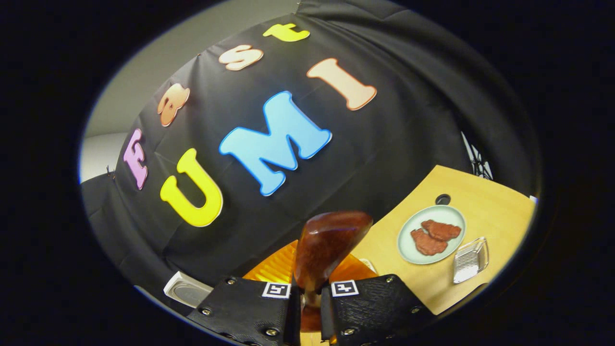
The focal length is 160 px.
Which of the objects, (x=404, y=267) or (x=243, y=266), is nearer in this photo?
(x=404, y=267)

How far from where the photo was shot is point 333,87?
49.7 centimetres

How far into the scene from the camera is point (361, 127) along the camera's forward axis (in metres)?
0.516

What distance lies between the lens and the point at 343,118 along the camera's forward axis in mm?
512

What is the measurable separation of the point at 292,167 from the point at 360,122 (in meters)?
0.308

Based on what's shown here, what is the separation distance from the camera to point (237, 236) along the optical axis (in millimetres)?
526

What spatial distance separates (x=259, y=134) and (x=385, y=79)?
0.602m

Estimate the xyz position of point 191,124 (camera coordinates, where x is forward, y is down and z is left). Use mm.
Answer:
(468, -245, 483)

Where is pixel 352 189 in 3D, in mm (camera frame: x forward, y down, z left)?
(540, 54, -157)

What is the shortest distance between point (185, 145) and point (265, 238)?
21.21 inches

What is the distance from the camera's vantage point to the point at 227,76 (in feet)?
1.514

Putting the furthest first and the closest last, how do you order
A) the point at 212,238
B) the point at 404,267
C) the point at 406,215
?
the point at 212,238 → the point at 406,215 → the point at 404,267

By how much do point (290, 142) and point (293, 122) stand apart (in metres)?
0.082

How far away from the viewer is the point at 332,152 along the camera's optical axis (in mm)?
522

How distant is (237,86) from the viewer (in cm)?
47.1

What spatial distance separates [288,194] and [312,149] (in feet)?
0.637

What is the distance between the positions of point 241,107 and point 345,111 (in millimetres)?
384

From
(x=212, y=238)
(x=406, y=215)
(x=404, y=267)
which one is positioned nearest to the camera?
(x=404, y=267)

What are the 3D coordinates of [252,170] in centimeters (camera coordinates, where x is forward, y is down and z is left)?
(50.9, -2.2, 19.4)

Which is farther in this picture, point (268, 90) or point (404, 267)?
point (268, 90)

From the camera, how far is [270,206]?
52.7 cm

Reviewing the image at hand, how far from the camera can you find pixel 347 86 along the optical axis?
497 mm

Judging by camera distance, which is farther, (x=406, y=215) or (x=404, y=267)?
(x=406, y=215)
